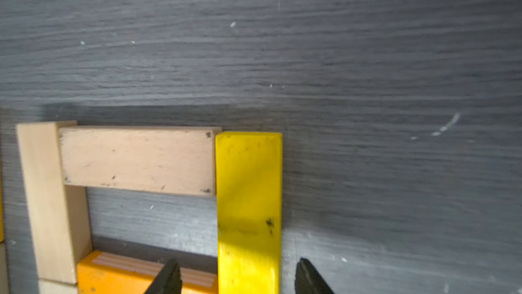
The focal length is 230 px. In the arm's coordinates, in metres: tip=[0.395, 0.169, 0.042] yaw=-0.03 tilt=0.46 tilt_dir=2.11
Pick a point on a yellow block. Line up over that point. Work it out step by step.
Yellow block: at (248, 153)
Going straight down, the gripper lands at: (250, 256)
Error right in the picture ≈ 0.000 m
Error up in the picture ≈ 0.043 m
Picture right, in the arm's axes = (cos(yaw), sin(yaw)) = (cos(-0.03), sin(-0.03)) = (1.000, -0.030)
Picture up, in the arm's axes = (-sin(yaw), cos(yaw)) = (0.030, 1.000)
Move = error right × picture right + error up × picture up = 0.000 × (1.000, -0.030) + 0.043 × (0.030, 1.000) = (0.001, 0.043) m
New position = tip + move = (0.395, 0.169) + (0.001, 0.043) = (0.396, 0.212) m
Length of the move = √(0.001² + 0.043²) = 0.043 m
Already lined up (within 0.02 m)? 0.043 ≥ 0.02, so no
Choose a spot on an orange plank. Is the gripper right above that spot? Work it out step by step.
Orange plank: at (115, 278)
Going straight down, the gripper lands at: (250, 256)
Error right in the picture ≈ -0.077 m
Error up in the picture ≈ -0.025 m
Picture right, in the arm's axes = (cos(yaw), sin(yaw)) = (cos(-0.03), sin(-0.03)) = (1.000, -0.030)
Picture up, in the arm's axes = (-sin(yaw), cos(yaw)) = (0.030, 1.000)
Move = error right × picture right + error up × picture up = -0.077 × (1.000, -0.030) + (-0.025) × (0.030, 1.000) = (-0.078, -0.023) m
New position = tip + move = (0.395, 0.169) + (-0.078, -0.023) = (0.317, 0.146) m
Length of the move = √((-0.078)² + (-0.023)²) = 0.081 m
Lined up (within 0.02 m)? 0.081 ≥ 0.02, so no
